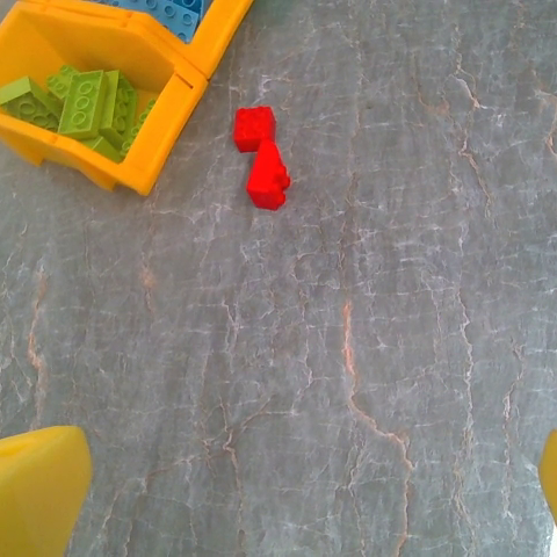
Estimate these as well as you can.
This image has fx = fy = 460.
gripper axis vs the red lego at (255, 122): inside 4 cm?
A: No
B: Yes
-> A: No
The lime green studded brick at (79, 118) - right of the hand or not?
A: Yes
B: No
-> B: No
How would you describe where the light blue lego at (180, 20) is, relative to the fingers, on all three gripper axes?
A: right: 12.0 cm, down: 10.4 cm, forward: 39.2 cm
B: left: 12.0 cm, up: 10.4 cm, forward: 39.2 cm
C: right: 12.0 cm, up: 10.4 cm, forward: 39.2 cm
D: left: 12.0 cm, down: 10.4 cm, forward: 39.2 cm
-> B: left: 12.0 cm, up: 10.4 cm, forward: 39.2 cm
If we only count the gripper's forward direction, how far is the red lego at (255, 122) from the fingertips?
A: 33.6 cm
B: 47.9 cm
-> A: 33.6 cm
